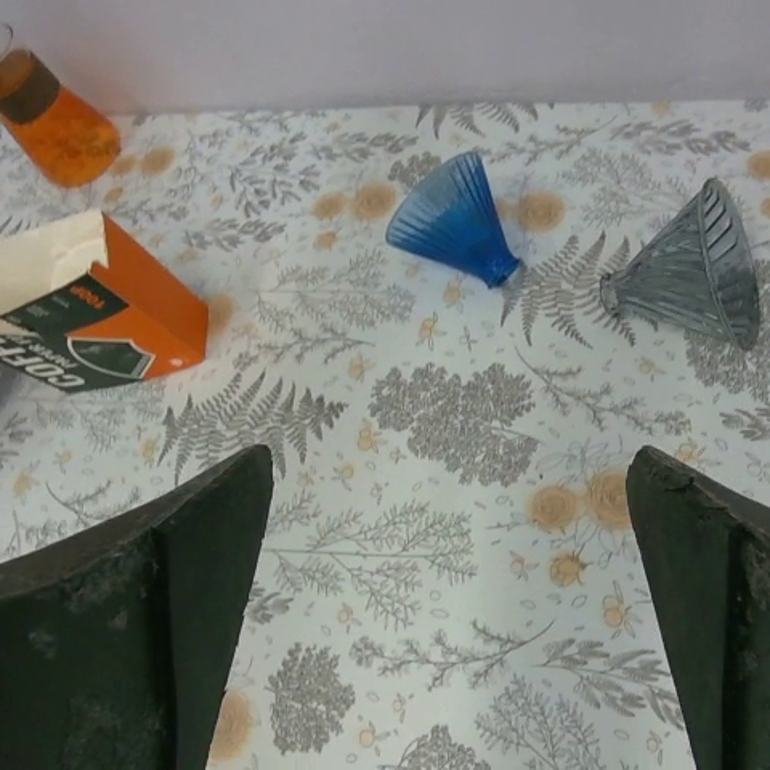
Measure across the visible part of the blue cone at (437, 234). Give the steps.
Physical span ≈ 7.7 cm
Edges: (400, 248), (496, 213)
Span in pixels = √((496 − 400)² + (248 − 213)²) = 102 px
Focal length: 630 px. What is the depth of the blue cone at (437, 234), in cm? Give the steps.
Depth = focal length × physical span ÷ span in pixels = 630 × 7.7 ÷ 102 = 47.6 cm
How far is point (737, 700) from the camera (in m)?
0.095
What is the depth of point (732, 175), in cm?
47.7
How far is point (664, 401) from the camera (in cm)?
41.7
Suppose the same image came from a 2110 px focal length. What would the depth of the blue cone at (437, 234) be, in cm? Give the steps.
Depth = focal length × physical span ÷ span in pixels = 2110 × 7.7 ÷ 102 = 159.3 cm
